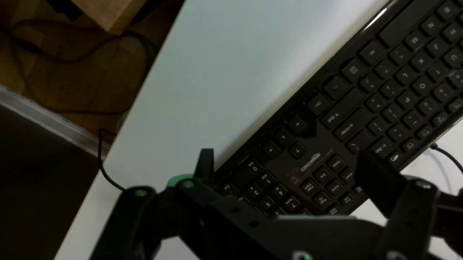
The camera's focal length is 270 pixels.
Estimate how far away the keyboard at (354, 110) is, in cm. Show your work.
Real size ≈ 13.4 cm
Edges: (317, 72), (407, 164)
Size in pixels = √((407 - 317)² + (164 - 72)²) = 129 px
Distance = focal length × real size / size in pixels = 270 × 13.4 / 129 = 28.0 cm
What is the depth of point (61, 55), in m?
1.061
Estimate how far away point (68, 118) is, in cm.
111.3
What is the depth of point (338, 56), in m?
0.269
